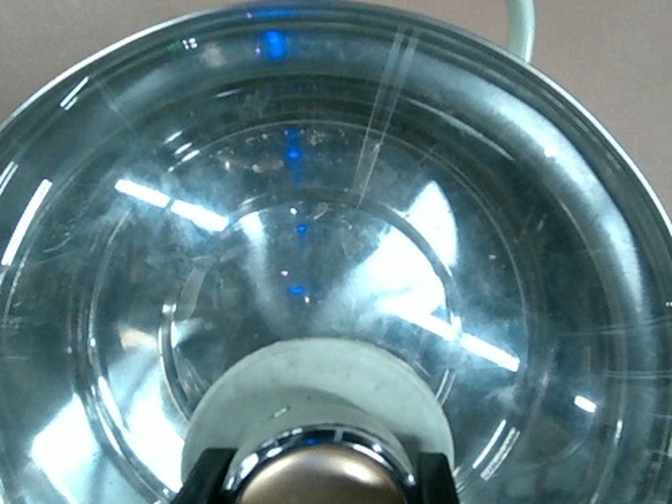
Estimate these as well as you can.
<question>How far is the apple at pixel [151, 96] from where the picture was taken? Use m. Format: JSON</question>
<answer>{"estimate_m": null}</answer>
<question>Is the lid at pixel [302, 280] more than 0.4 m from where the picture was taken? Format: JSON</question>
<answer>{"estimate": false}</answer>
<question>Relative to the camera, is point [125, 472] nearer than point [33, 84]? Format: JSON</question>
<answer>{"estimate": true}</answer>
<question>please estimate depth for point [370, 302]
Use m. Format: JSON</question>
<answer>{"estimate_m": 0.21}</answer>
